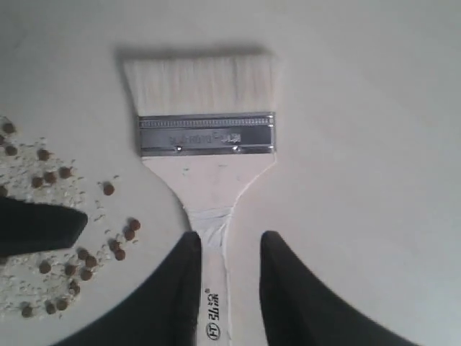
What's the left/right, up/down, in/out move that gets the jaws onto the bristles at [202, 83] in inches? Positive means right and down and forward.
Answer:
-0.7, -1.3, 6.2
